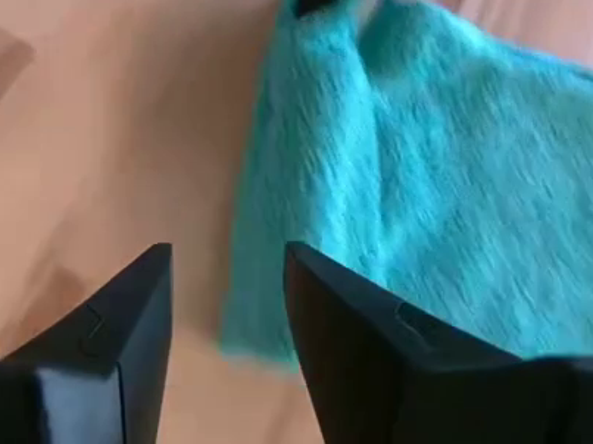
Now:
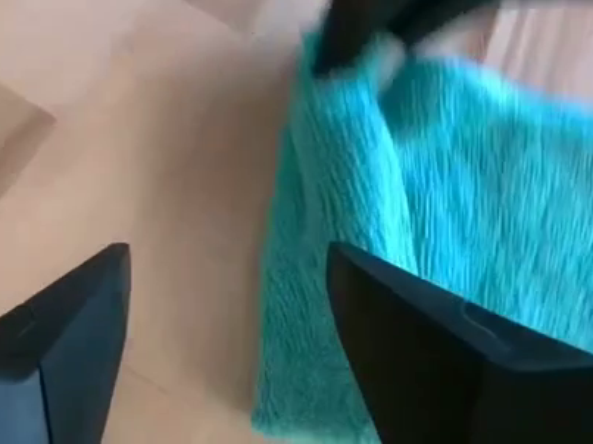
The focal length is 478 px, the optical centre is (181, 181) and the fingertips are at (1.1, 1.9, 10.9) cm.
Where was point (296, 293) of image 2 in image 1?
[268, 224]
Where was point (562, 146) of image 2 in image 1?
[527, 91]
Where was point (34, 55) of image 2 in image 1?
out of view
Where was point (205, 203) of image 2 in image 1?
[183, 138]
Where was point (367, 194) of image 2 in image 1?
[340, 129]
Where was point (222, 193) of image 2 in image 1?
[200, 128]
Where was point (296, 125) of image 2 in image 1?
[275, 65]
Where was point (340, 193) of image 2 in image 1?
[314, 127]
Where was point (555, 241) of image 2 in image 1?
[517, 185]
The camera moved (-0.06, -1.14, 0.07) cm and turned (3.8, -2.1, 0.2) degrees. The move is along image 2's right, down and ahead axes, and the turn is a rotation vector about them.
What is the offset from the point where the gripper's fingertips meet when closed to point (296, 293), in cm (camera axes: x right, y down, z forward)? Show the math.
Same point in image 1: (268, 224)
Lens distortion: small
Corrected for the turn = (268, 224) rotated by (-3.8, 2.1, -0.2) degrees = (287, 256)
Parallax in y = 256 - 293 = -37 px
Pixels from centre = 256 - 181 = 75 px
Depth = (focal length * move down - pixels from centre * move ahead) / parallax = (478 * (-1.14) - 75 * 0.07) / (-37) = (-544.92 - 5.25) / (-37) = -550.17 / (-37) = 14.9 cm
Right of the camera = (x - centre x) * depth / focal length = (296 - 181) * 14.9 / 478 = 3.6 cm
Down from the camera = (y - centre y) * depth / focal length = (293 - 181) * 14.9 / 478 = 3.5 cm
Offset = (right, down, depth) - fingertips = (3.6, 3.5, 14.9) - (1.1, 1.9, 10.9) = (2.5, 1.6, 4.0) cm
Would the fingertips close on that exact spot? no
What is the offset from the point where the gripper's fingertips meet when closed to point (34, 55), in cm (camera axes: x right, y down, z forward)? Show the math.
Same point in image 1: out of view, so can't triangulate
Estimated depth ~ 17.3 cm
Right of the camera = (x - centre x) * depth / focal length = (34 - 181) * 17.3 / 478 = -5.3 cm
Down from the camera = (y - centre y) * depth / focal length = (55 - 181) * 17.3 / 478 = -4.6 cm
Offset = (right, down, depth) - fingertips = (-5.3, -4.6, 17.3) - (1.1, 1.9, 10.9) = (-6.4, -6.5, 6.4) cm
Would the fingertips close on that exact spot? no
